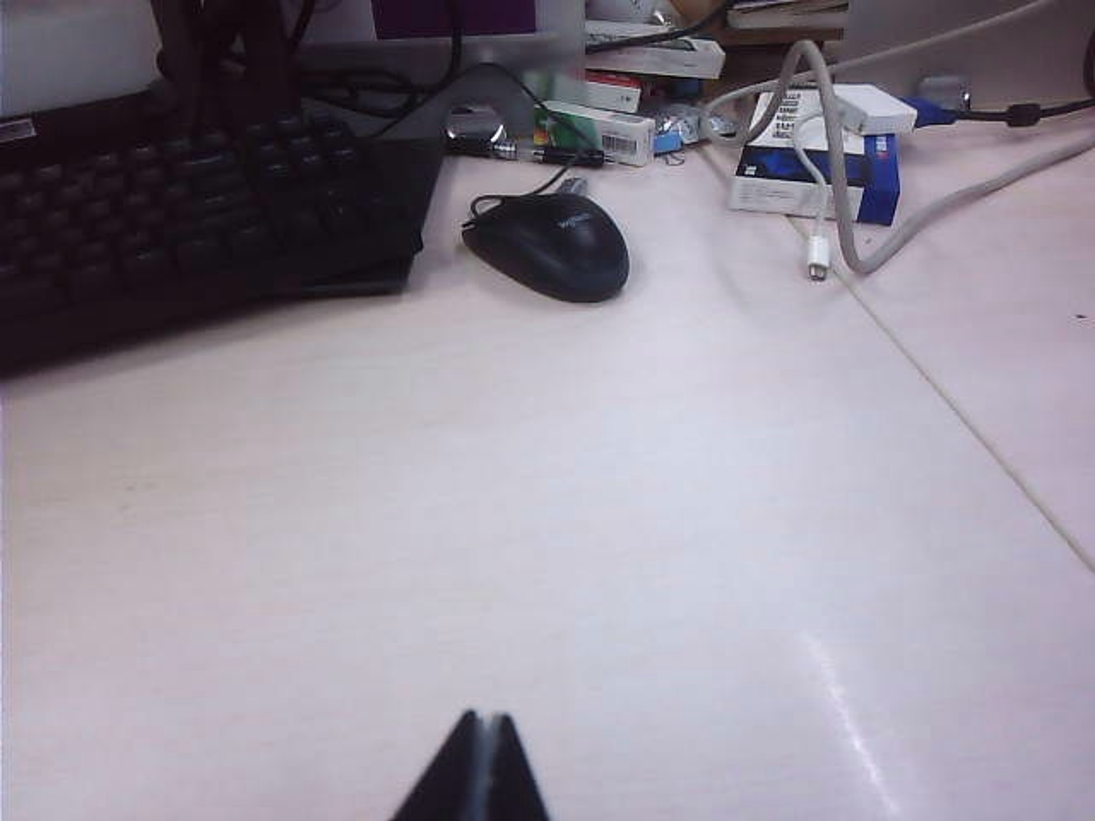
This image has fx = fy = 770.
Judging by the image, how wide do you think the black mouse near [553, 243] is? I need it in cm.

5.8

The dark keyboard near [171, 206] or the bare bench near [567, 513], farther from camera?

dark keyboard

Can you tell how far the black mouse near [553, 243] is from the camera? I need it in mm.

394

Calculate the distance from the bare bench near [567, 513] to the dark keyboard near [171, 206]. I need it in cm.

27.1

